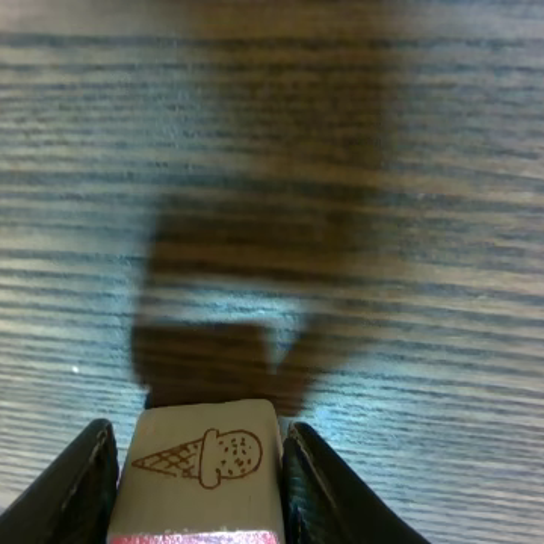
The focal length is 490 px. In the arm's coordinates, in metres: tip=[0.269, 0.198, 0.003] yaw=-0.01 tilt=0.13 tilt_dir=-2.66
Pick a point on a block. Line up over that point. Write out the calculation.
Block: pixel (198, 496)
Where the gripper would land: (198, 450)
Gap right in the image: about 0.002 m
Gap up in the image: about 0.004 m
Image right, in the arm's axes = (cos(yaw), sin(yaw)) = (cos(-0.01), sin(-0.01)) = (1.000, -0.010)
Image up, in the arm's axes = (-sin(yaw), cos(yaw)) = (0.010, 1.000)
Move = gap right * image right + gap up * image up = 0.002 * (1.000, -0.010) + 0.004 * (0.010, 1.000) = (0.002, 0.004) m
New position = tip + move = (0.269, 0.198) + (0.002, 0.004) = (0.271, 0.202) m
Length of the move = sqrt(0.002^2 + 0.004^2) = 0.004 m
Lined up before moving (within 0.02 m)? 0.004 < 0.02, so yes
